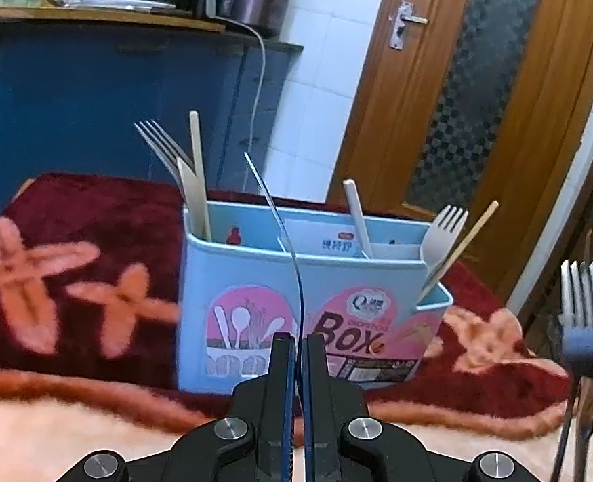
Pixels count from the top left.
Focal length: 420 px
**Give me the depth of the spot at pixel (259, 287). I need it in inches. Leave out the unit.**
9.0

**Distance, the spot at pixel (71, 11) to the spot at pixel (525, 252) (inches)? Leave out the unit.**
64.2

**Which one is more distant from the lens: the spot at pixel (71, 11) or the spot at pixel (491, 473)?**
spot at pixel (71, 11)

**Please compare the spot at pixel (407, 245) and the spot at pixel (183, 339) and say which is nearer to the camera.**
spot at pixel (183, 339)

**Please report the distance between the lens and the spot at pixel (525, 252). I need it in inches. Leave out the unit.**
58.0

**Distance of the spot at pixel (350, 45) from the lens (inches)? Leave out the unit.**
57.6

